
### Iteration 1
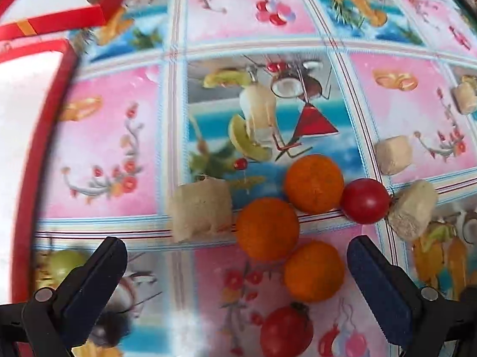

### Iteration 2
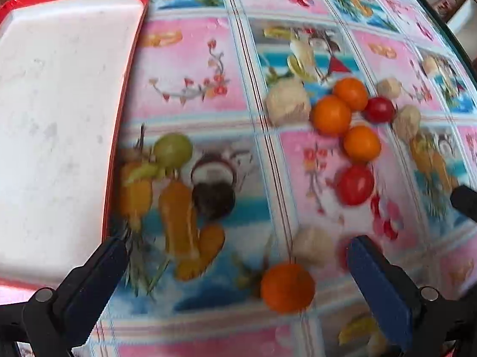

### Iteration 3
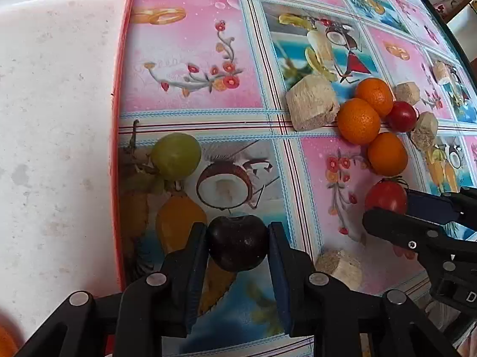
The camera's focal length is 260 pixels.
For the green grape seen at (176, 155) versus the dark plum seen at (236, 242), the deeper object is the green grape.
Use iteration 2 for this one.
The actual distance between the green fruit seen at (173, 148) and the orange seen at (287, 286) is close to 115 millimetres.
